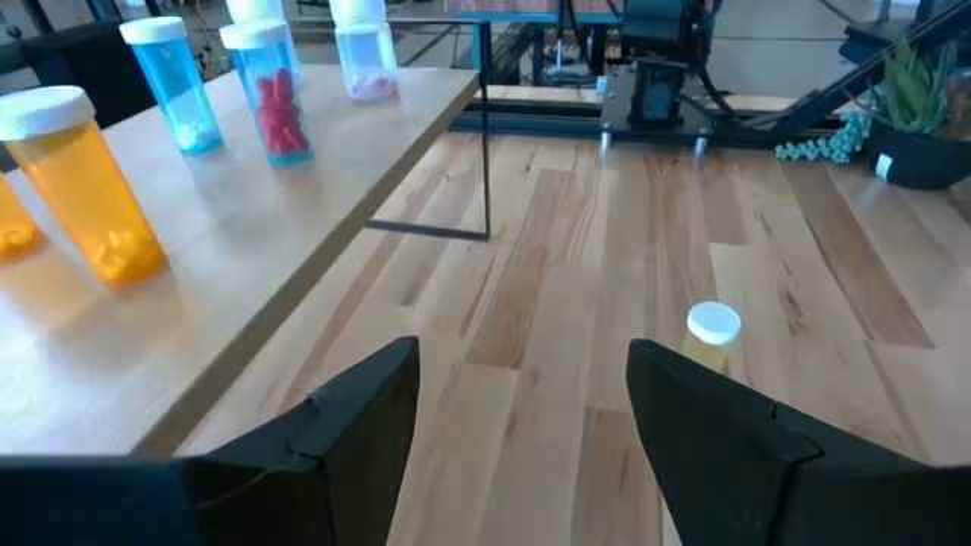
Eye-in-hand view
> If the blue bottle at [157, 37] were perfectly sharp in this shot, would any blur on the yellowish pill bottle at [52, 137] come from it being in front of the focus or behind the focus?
in front of the focus
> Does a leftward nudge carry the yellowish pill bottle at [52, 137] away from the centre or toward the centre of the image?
away from the centre
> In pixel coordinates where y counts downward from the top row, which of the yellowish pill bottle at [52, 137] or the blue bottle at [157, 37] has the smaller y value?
the blue bottle
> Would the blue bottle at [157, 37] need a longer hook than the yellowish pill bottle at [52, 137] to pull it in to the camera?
yes
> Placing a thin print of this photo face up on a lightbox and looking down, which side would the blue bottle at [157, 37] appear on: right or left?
left
